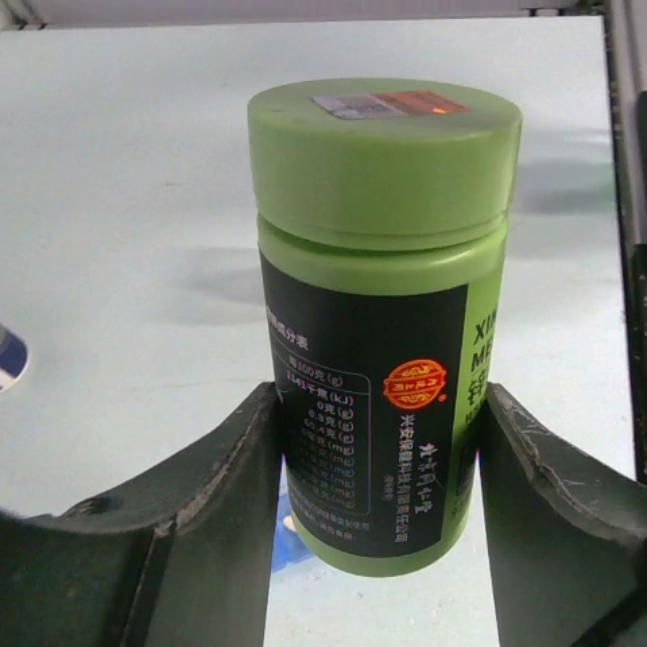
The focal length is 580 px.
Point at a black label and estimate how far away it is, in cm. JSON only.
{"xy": [364, 349], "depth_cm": 10.7}
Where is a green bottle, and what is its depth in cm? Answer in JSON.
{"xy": [384, 154], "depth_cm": 8.6}
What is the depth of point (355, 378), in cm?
11.0
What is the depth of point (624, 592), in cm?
6.0
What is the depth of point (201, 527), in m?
0.08
